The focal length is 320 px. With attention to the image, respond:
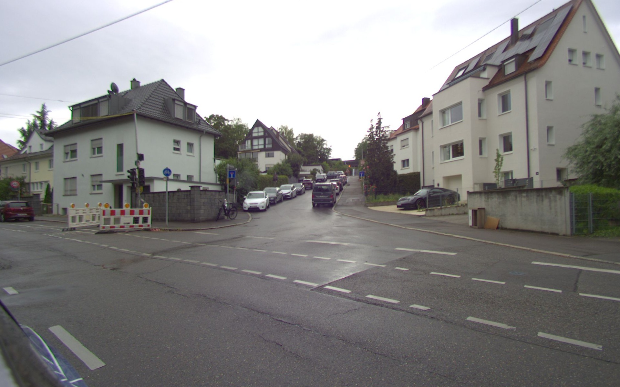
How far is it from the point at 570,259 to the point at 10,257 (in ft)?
44.4

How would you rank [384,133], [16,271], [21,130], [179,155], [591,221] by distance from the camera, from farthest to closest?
[21,130] > [384,133] > [179,155] > [591,221] > [16,271]

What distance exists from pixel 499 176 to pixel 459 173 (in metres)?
4.48

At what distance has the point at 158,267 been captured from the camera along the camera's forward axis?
84.7 feet

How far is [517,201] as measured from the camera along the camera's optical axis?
11830 millimetres

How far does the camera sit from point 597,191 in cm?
1035

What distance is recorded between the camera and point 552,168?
845 inches

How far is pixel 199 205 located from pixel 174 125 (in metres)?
12.3

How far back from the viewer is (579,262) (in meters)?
6.36

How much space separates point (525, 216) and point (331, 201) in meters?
16.7

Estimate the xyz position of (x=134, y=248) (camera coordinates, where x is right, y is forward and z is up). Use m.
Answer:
(-5.28, 10.00, -1.71)

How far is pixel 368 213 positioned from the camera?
21210 mm

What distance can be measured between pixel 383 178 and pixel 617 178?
75.0ft

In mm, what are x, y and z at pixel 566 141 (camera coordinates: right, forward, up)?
(17786, 21912, 3406)

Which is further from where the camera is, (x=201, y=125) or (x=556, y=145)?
(x=201, y=125)

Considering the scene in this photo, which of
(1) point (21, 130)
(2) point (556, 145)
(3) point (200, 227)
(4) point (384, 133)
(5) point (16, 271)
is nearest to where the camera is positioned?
(5) point (16, 271)

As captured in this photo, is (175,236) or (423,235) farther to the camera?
(175,236)

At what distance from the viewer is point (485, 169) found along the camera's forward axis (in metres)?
25.0

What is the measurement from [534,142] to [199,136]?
26436mm

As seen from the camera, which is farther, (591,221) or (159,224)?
(159,224)

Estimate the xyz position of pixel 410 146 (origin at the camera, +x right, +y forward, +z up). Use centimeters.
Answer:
(1442, 4408, 615)

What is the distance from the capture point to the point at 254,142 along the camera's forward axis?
70.5 meters

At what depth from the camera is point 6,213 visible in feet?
72.0
